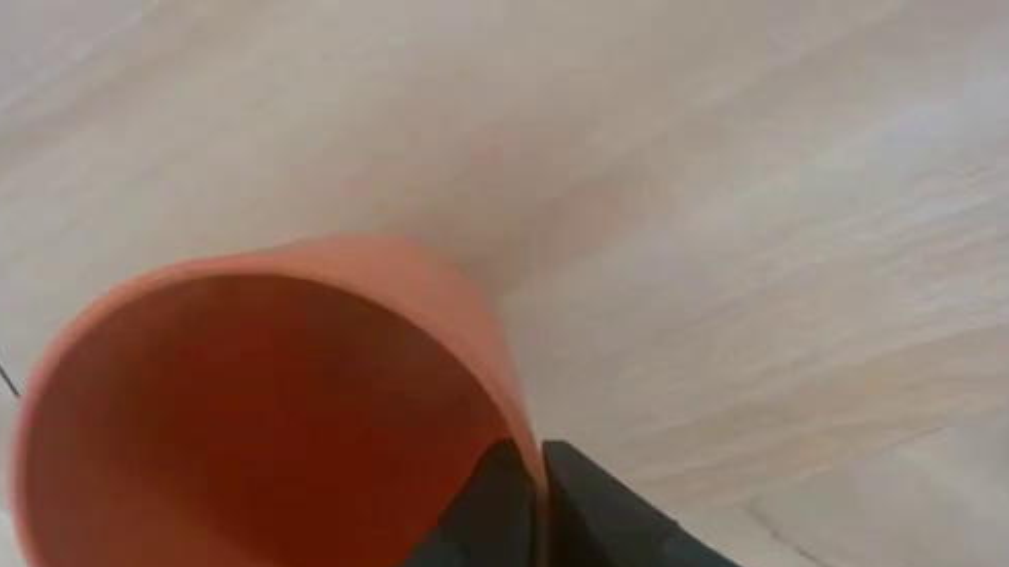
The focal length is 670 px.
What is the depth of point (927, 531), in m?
0.235
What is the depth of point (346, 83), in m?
0.175
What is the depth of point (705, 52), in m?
0.164
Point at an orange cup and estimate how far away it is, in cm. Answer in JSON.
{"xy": [272, 401], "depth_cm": 15.4}
